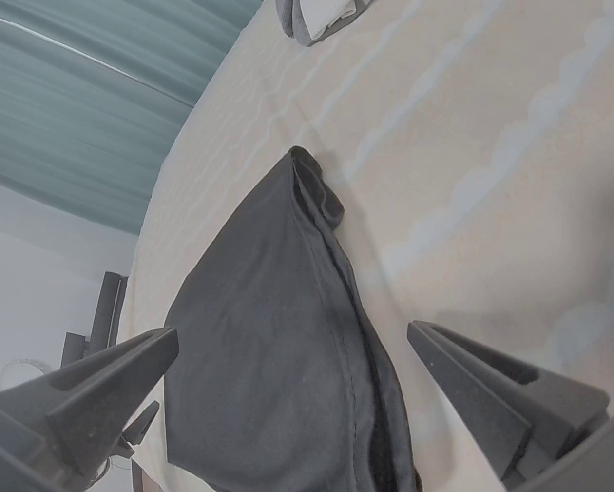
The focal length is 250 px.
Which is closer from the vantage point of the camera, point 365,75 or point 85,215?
point 365,75

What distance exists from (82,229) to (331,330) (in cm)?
281.8

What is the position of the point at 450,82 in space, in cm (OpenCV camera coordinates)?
(9.0, -9.5, 12.3)

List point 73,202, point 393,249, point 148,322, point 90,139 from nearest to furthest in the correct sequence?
point 393,249 < point 148,322 < point 90,139 < point 73,202

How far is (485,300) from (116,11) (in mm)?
1792

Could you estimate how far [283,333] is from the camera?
0.546 feet

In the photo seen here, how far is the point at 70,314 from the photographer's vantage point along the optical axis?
1.739m

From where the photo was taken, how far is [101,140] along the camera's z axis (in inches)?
54.22

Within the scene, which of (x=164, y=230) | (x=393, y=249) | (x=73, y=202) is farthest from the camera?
(x=73, y=202)

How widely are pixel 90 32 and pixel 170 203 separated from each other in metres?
1.330

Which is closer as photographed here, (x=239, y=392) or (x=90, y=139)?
(x=239, y=392)

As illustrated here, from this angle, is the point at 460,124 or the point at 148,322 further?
the point at 148,322

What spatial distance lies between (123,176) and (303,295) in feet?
7.249

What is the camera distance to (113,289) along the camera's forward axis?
1.973m

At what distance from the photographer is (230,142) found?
0.392 metres

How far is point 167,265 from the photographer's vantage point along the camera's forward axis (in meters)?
0.490

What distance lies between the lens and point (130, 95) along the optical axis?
3.934 ft

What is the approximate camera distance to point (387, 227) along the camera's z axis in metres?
0.140

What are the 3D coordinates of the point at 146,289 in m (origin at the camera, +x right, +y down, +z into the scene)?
(-0.423, 0.128, 0.603)

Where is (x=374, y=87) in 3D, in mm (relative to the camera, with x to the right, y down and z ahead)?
(55, -121, 170)

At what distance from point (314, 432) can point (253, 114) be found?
38.8 cm

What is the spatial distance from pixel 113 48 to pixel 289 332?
1769 millimetres

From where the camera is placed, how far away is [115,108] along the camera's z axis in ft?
4.017
